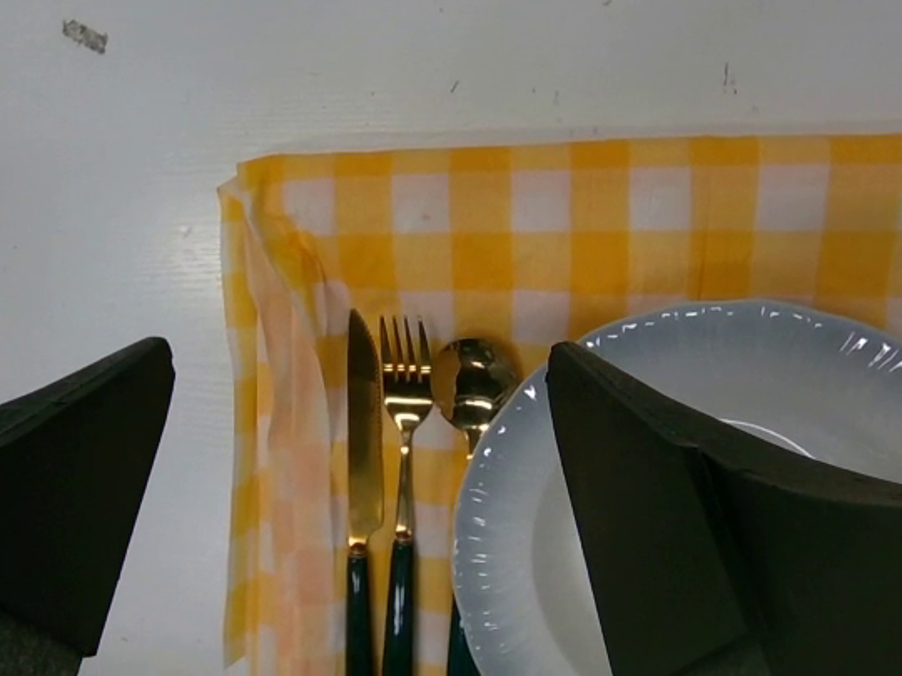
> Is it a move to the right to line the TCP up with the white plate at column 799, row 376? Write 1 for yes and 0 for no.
1
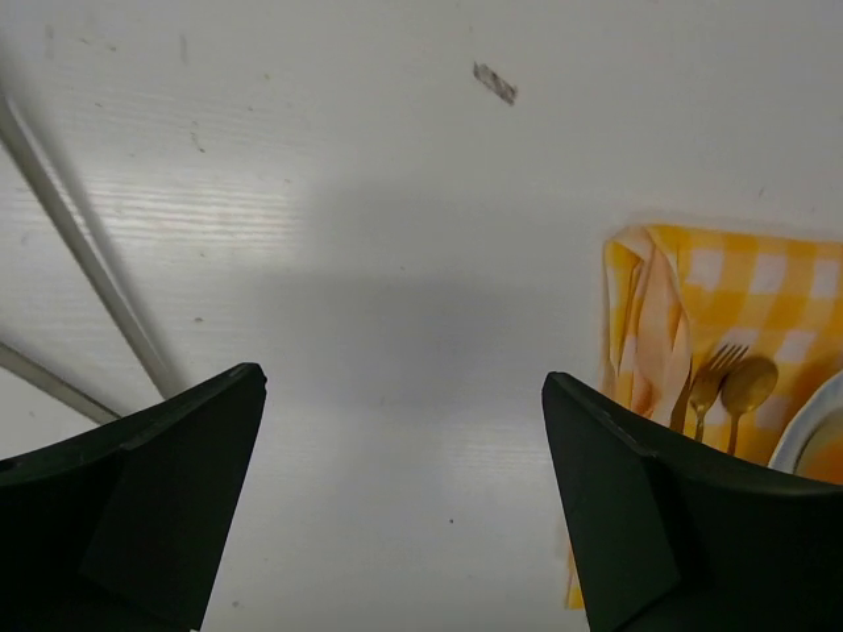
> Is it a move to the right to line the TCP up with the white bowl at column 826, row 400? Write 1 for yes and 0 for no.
1
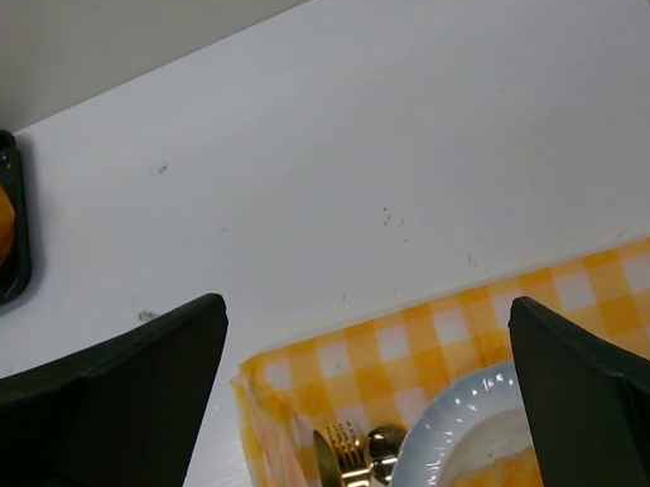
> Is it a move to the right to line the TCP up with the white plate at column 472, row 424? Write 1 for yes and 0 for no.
1
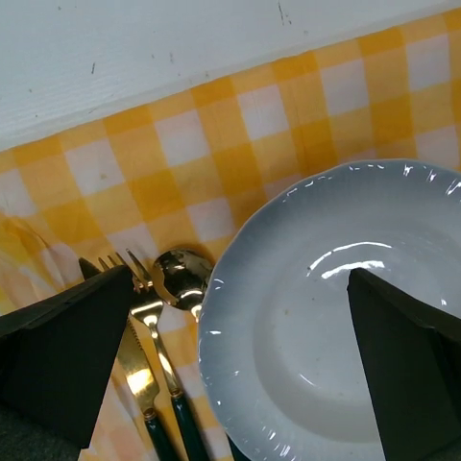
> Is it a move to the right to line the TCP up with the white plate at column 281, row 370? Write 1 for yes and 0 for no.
1
